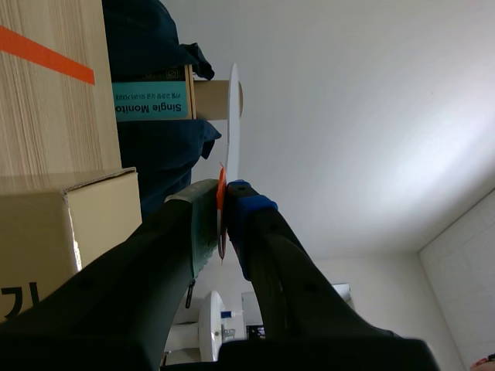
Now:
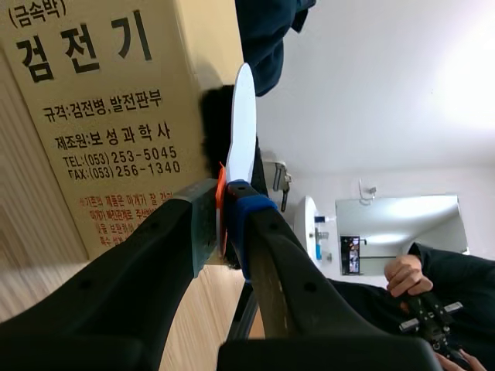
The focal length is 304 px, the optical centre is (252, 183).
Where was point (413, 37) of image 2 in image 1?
[302, 155]
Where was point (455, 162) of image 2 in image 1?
[344, 254]
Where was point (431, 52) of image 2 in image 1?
[317, 167]
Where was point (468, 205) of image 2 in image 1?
[359, 292]
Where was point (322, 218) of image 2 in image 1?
[229, 313]
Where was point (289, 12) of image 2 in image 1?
[197, 150]
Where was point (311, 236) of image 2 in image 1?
[217, 334]
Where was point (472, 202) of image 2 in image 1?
[361, 289]
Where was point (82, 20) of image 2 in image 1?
out of view
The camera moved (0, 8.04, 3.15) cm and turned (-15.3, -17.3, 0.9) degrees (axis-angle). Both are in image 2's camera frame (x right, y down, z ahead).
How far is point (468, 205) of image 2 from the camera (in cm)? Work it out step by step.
In image 1: (359, 292)
Lens distortion: small
Corrected for the turn = (359, 292) rotated by (15.3, 17.3, -0.9) degrees = (469, 214)
Disparity in y = 214 − 205 = 9 px, too small to triangulate
Estimated depth ≈ 214.3 cm
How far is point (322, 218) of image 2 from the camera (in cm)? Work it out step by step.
In image 1: (229, 313)
Lens distortion: small
Corrected for the turn = (229, 313) rotated by (15.3, 17.3, -0.9) degrees = (322, 226)
Disparity in y = 226 − 218 = 8 px, too small to triangulate
Estimated depth ≈ 245.6 cm
